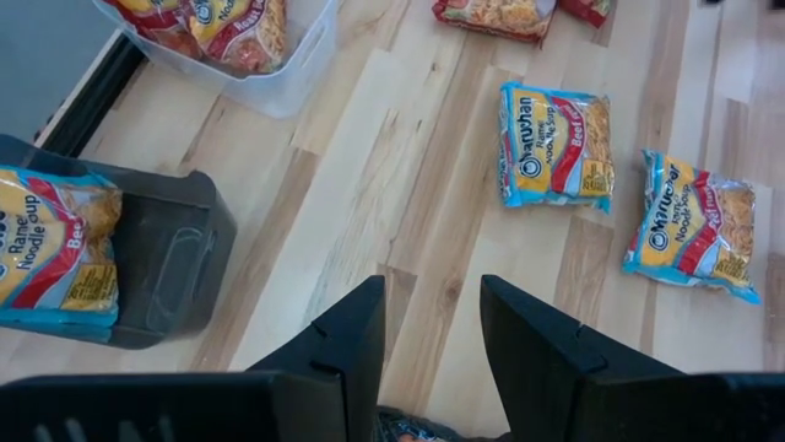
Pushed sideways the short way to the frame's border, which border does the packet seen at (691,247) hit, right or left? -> right
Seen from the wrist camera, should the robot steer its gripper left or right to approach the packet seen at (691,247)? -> right
